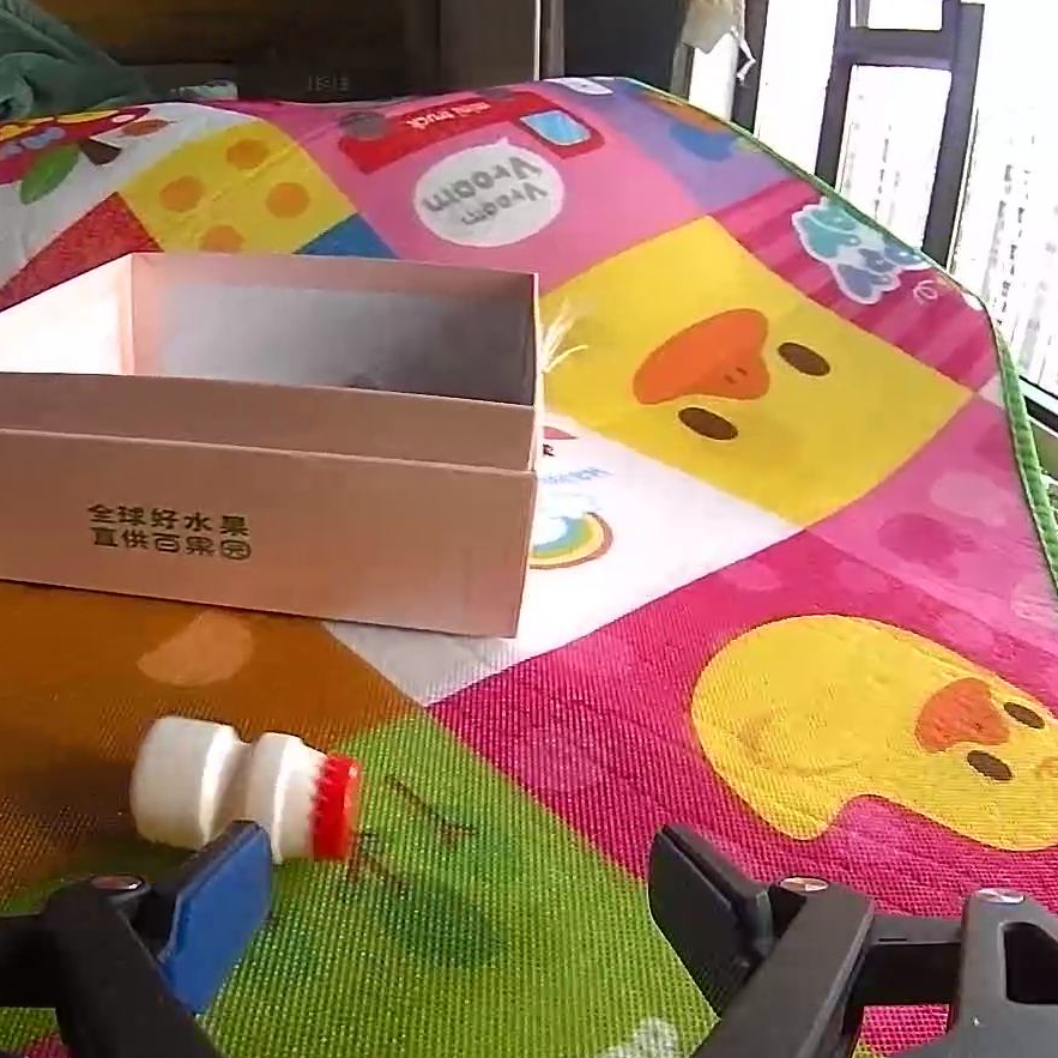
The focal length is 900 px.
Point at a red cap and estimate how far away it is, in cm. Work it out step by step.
Location: (333, 804)
Edge pixels: (328, 860), (340, 756)
Apparent size = √((340 − 328)² + (860 − 756)²) = 105 px
Physical size ≈ 2.0 cm
Depth = focal length × physical size / apparent size = 900 × 2.0 / 105 = 17.1 cm
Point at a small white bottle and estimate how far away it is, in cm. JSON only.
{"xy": [200, 778], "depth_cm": 16.5}
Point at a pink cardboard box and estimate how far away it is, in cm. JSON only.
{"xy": [313, 436], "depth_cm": 22.6}
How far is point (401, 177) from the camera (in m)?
0.456
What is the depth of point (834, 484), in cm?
38.1
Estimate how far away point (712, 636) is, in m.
0.269
